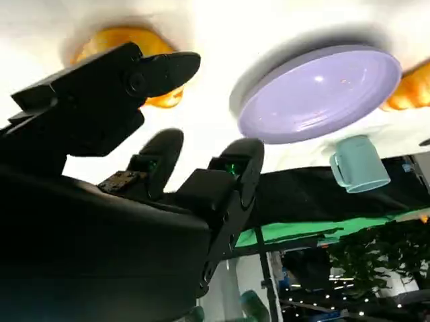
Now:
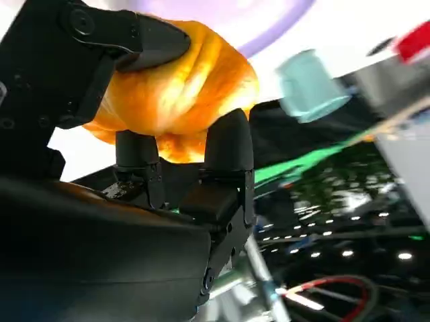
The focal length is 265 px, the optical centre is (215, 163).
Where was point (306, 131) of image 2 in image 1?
[353, 198]
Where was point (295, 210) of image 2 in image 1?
[329, 277]
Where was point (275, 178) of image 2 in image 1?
[314, 235]
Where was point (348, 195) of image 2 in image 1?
[392, 275]
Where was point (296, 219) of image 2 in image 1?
[329, 286]
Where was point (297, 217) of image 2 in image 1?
[331, 285]
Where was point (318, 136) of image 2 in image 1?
[364, 205]
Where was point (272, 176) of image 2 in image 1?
[310, 232]
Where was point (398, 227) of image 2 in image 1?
out of view
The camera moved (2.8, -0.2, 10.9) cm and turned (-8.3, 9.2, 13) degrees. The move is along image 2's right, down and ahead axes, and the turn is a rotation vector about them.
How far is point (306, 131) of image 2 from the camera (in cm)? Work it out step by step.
In image 1: (353, 198)
Lens distortion: small
Corrected for the turn = (353, 198) rotated by (8.3, -9.2, -13) degrees = (303, 133)
Parallax in x = 303 − 306 = -3 px, too small to triangulate
Estimated depth ≈ 91.1 cm
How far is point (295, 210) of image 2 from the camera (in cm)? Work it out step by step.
In image 1: (329, 277)
Lens distortion: small
Corrected for the turn = (329, 277) rotated by (8.3, -9.2, -13) degrees = (294, 208)
Parallax in y = 208 − 210 = -2 px, too small to triangulate
Estimated depth ≈ 367.9 cm
